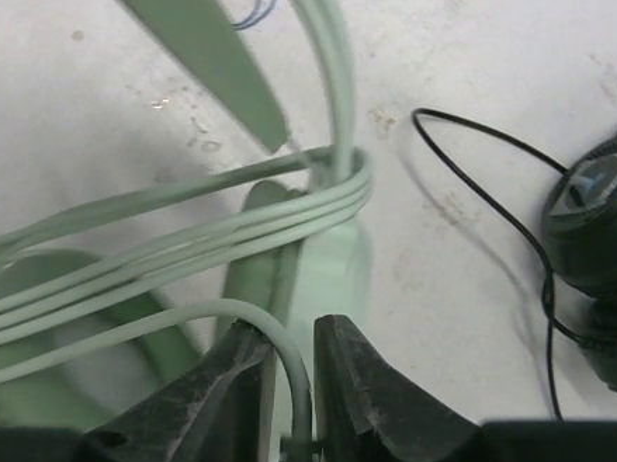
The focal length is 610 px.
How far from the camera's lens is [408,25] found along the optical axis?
387 millimetres

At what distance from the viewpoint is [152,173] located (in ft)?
1.171

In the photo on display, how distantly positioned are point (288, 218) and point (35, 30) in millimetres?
250

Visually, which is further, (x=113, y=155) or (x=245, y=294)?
(x=113, y=155)

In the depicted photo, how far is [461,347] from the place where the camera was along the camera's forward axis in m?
0.377

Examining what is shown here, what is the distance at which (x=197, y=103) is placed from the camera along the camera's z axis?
1.195ft

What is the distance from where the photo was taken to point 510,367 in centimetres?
38.1

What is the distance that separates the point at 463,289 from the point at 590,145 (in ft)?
0.426

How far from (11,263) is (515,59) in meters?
0.322

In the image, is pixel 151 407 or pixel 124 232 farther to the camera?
pixel 124 232

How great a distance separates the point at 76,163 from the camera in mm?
351

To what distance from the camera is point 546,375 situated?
1.260 feet

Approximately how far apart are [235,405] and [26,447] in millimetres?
56

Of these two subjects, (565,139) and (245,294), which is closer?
(245,294)

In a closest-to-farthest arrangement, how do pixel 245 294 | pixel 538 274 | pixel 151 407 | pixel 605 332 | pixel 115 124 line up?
pixel 151 407
pixel 245 294
pixel 605 332
pixel 115 124
pixel 538 274

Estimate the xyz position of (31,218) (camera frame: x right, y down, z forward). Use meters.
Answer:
(-0.157, -0.007, 0.345)

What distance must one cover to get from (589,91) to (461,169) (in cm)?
10.4

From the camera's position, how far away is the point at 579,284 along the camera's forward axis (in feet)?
1.100

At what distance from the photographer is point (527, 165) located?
39.2cm

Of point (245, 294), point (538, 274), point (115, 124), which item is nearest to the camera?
point (245, 294)

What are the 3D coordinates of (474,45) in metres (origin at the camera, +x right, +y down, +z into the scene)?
(0.106, -0.119, 0.393)

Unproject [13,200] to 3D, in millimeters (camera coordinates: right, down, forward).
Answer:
(-168, -17, 345)

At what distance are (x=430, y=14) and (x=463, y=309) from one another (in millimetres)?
187
